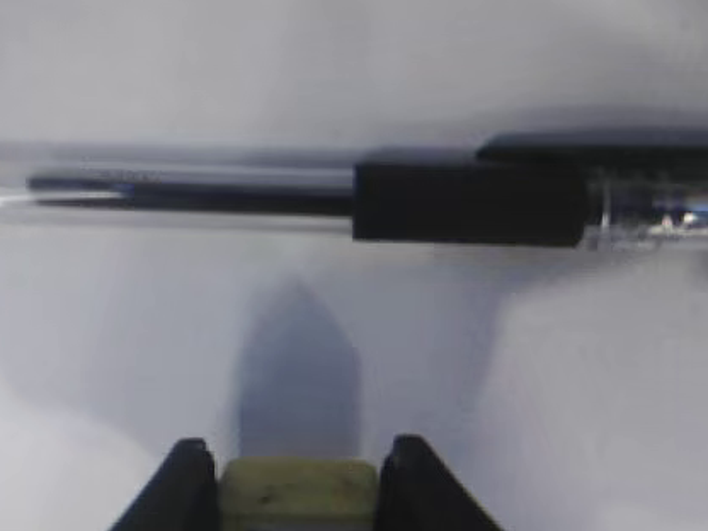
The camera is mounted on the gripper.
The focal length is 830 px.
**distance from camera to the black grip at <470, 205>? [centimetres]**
10.9 cm

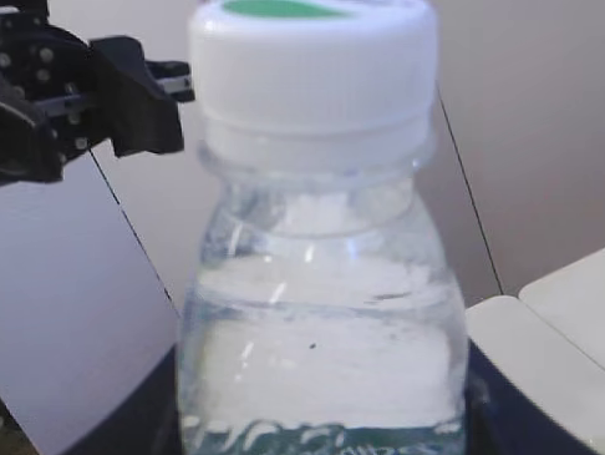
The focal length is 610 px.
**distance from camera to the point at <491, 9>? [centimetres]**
115.5 cm

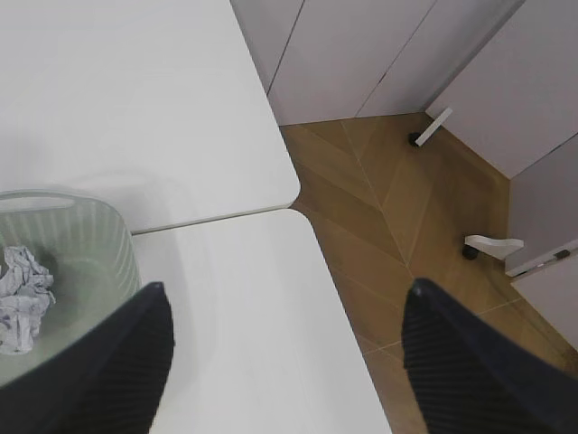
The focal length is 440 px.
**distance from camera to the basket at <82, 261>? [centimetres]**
42.6 cm

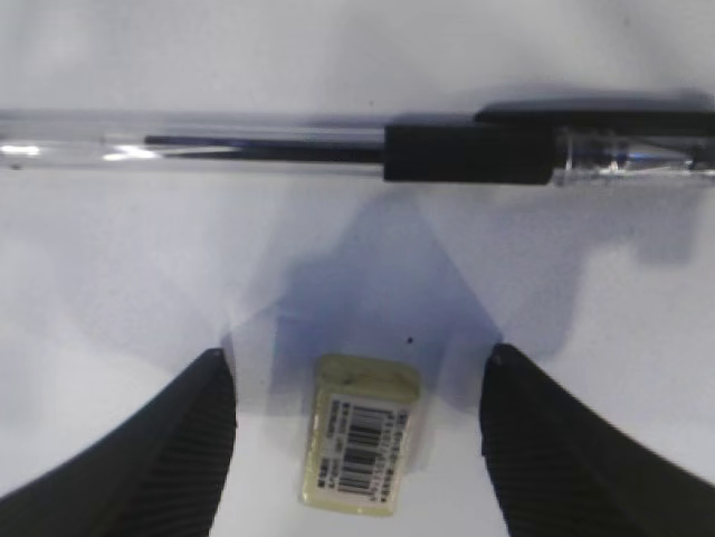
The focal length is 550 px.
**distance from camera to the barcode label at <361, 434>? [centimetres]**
11.4 cm

